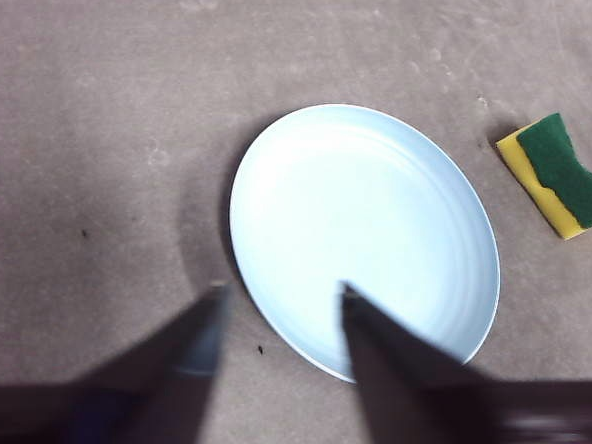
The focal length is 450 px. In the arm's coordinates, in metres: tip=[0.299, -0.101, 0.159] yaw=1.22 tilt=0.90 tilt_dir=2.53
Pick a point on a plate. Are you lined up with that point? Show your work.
Plate: pixel (346, 194)
Where the gripper would land if lowered vertically: (201, 375)
Offset right in the picture: about 0.097 m
Offset up in the picture: about 0.133 m
Picture right, in the arm's axes = (cos(yaw), sin(yaw)) = (cos(1.22), sin(1.22)) = (0.344, 0.939)
Picture up, in the arm's axes = (-sin(yaw), cos(yaw)) = (-0.939, 0.344)
Move = offset right * picture right + offset up * picture up = 0.097 * (0.344, 0.939) + 0.133 * (-0.939, 0.344) = (-0.092, 0.137) m
New position = tip + move = (0.299, -0.101) + (-0.092, 0.137) = (0.207, 0.036) m
Length of the move = sqrt((-0.092)^2 + 0.137^2) = 0.165 m
Lined up (within 0.02 m)? 0.165 >= 0.02, so no
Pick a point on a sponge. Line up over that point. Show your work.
Sponge: pixel (539, 154)
Where the gripper would land if lowered vertically: (201, 375)
Offset right in the picture: about 0.274 m
Offset up in the picture: about 0.190 m
Picture right, in the arm's axes = (cos(yaw), sin(yaw)) = (cos(1.22), sin(1.22)) = (0.344, 0.939)
Picture up, in the arm's axes = (-sin(yaw), cos(yaw)) = (-0.939, 0.344)
Move = offset right * picture right + offset up * picture up = 0.274 * (0.344, 0.939) + 0.190 * (-0.939, 0.344) = (-0.084, 0.323) m
New position = tip + move = (0.299, -0.101) + (-0.084, 0.323) = (0.215, 0.222) m
Length of the move = sqrt((-0.084)^2 + 0.323^2) = 0.334 m
Lined up before moving (within 0.02 m)? 0.334 >= 0.02, so no
